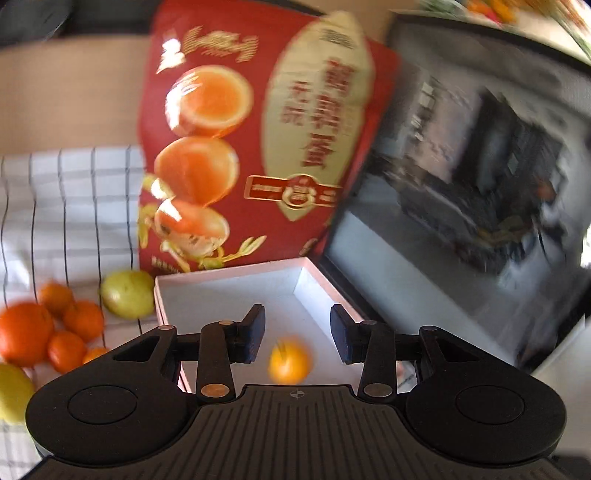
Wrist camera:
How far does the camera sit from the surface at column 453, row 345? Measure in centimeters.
7.6 cm
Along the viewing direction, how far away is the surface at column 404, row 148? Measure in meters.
0.416 m
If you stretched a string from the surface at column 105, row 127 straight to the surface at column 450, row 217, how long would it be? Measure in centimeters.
44.2 cm
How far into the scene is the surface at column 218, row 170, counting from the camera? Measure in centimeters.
25.8 cm
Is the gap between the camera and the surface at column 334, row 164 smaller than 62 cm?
yes
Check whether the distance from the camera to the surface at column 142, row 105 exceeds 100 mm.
yes
